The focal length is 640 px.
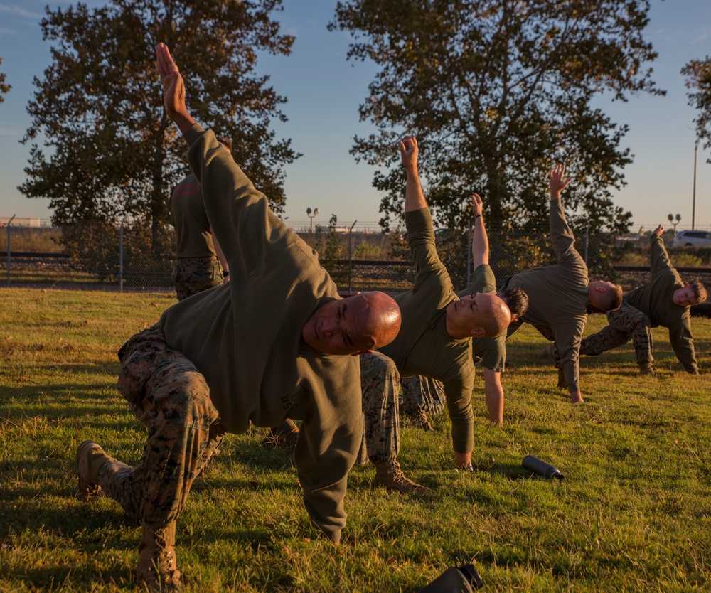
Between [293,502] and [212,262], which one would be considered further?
[212,262]

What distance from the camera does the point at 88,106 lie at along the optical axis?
2234cm

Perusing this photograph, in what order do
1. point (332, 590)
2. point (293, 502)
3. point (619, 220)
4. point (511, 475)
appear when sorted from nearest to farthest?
point (332, 590)
point (293, 502)
point (511, 475)
point (619, 220)

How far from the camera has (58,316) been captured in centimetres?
1196

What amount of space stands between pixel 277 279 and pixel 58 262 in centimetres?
2133

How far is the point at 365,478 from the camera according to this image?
4516 millimetres

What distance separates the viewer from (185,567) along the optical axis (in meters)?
3.02

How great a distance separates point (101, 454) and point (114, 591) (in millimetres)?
1103

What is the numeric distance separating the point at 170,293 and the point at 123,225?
177 inches

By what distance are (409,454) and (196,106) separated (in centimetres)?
1950

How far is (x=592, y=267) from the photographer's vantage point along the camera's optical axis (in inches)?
772

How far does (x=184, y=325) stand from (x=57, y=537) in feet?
4.17

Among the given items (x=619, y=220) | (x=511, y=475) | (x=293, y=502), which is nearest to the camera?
(x=293, y=502)

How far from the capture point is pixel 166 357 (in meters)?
3.08

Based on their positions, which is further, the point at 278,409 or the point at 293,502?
the point at 293,502

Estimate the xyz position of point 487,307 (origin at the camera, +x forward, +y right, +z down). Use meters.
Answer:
(4.18, 0.87, 0.07)

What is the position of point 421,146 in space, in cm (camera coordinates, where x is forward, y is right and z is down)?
(2172, 224, -511)

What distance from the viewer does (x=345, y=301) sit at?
3.01 metres

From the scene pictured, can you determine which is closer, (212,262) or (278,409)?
(278,409)

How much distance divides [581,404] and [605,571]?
414 cm

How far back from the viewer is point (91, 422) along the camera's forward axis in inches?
213

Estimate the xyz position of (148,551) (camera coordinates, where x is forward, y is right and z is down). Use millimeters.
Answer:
(2812, -916, 1127)

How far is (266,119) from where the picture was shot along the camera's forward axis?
2405 cm
